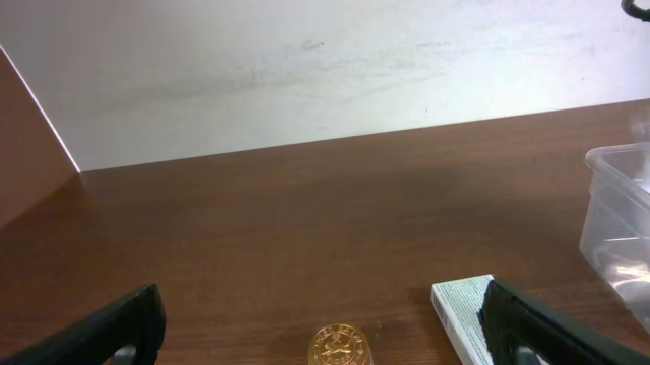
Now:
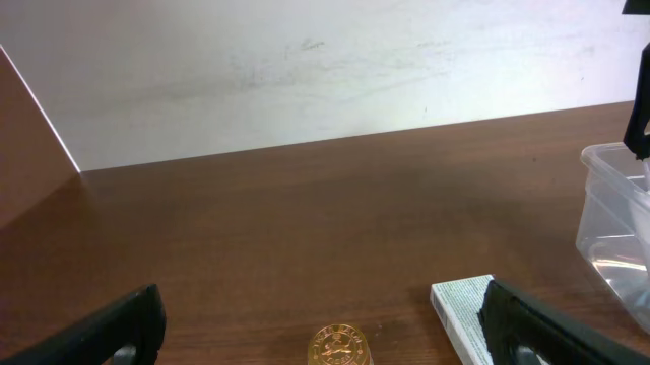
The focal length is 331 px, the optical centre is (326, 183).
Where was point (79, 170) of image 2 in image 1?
[79, 170]
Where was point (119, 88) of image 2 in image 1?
[119, 88]
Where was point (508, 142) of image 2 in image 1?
[508, 142]
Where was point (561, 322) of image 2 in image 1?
on the gripper
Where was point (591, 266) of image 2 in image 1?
[595, 268]
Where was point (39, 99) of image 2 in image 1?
[39, 99]
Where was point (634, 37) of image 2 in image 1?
[634, 37]
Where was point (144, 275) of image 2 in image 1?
[144, 275]
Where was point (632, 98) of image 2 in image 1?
[633, 98]
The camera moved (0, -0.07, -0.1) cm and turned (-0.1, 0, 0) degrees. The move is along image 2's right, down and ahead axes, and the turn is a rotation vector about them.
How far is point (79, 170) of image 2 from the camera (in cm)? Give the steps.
Match in image 1: (79, 170)
Lens distortion: small
Corrected for the turn = (79, 170) rotated by (0.1, 0, 0) degrees = (79, 169)
Disparity in y = 169 - 170 = -1 px, too small to triangulate
Estimated depth ≈ 67.0 cm
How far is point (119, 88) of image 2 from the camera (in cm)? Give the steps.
Match in image 1: (119, 88)
Lens distortion: small
Corrected for the turn = (119, 88) rotated by (0.1, 0, 0) degrees = (119, 87)
Disparity in y = 87 - 88 = -1 px, too small to triangulate
Estimated depth ≈ 58.1 cm
